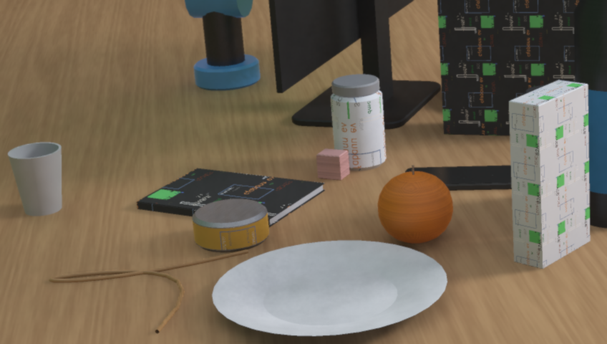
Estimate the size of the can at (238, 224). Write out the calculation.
True size ~ 8.4 cm
Edges: (193, 229), (268, 221)
Size in the image = sqrt((268 - 193)**2 + (229 - 221)**2) = 75 px
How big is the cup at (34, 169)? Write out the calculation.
True size ~ 9.4 cm
Edges: (34, 142), (34, 216)
Size in the image = 216 - 142 = 74 px
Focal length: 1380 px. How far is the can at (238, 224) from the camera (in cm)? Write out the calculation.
Depth = focal length * true size / size in the image = 1380 * 8.4 / 75 = 154.6 cm
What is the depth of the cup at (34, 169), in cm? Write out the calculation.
Depth = focal length * true size / size in the image = 1380 * 9.4 / 74 = 175.3 cm
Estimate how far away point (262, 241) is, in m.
1.540
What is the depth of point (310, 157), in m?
1.825
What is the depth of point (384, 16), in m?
1.989
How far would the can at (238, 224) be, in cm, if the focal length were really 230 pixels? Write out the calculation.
Depth = focal length * true size / size in the image = 230 * 8.4 / 75 = 25.8 cm
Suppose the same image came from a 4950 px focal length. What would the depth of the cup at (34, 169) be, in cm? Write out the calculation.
Depth = focal length * true size / size in the image = 4950 * 9.4 / 74 = 628.8 cm
